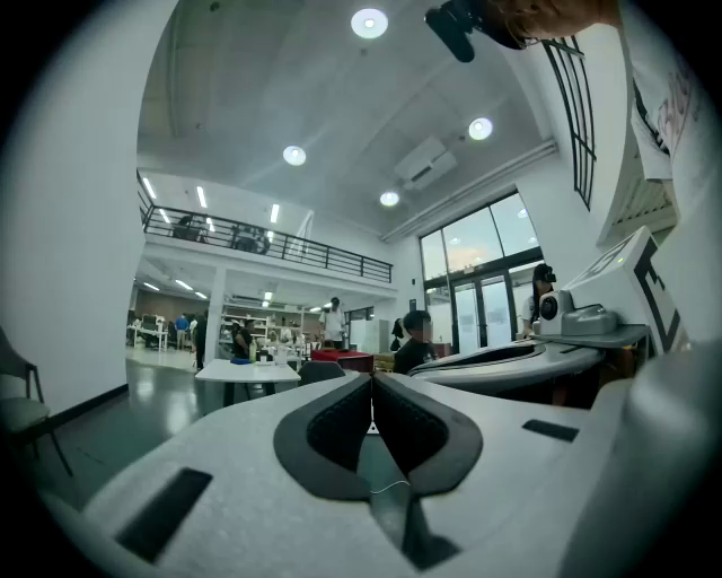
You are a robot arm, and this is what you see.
- camera-to-spot at pixel (x=443, y=173) distance: 3.81 m.
- straight-line distance the spot at pixel (x=218, y=242) to the spot at pixel (x=475, y=171): 6.95 m.
- excess range of the spot at pixel (x=469, y=263) relative to the spot at pixel (x=278, y=361): 2.86 m.
- the spot at pixel (x=408, y=156) camera distance: 3.65 m.
